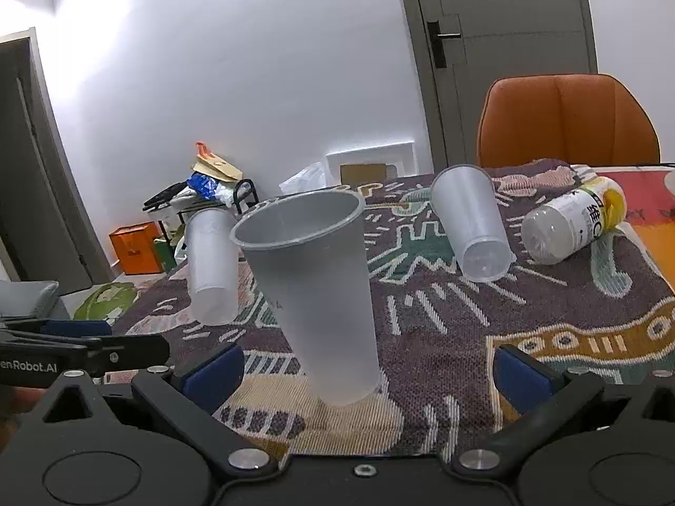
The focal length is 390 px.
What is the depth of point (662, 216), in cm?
43.0
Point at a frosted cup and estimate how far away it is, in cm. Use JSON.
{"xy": [302, 245], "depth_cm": 20.4}
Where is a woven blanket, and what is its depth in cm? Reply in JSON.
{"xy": [604, 311], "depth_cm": 30.2}
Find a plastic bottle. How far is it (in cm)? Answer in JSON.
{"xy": [577, 216], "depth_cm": 35.6}
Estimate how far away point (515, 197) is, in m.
0.545
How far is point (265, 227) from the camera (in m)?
0.257
